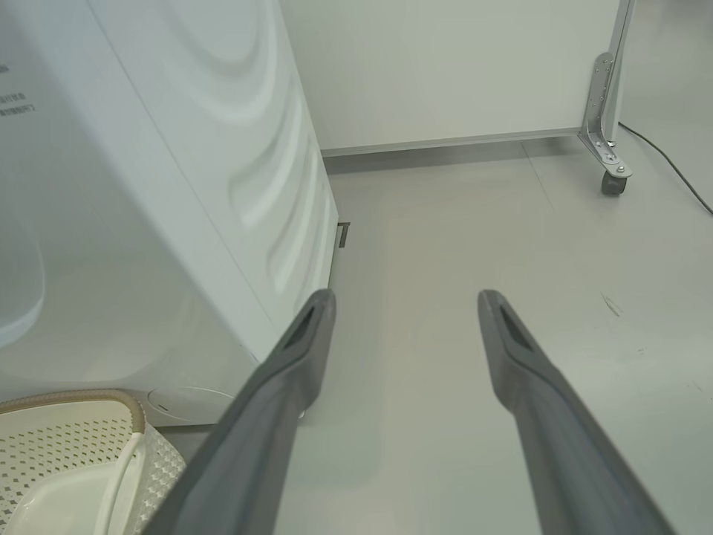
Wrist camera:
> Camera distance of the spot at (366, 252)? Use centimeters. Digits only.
77.6
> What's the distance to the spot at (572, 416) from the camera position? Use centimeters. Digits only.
6.3
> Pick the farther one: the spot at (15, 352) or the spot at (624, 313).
spot at (624, 313)
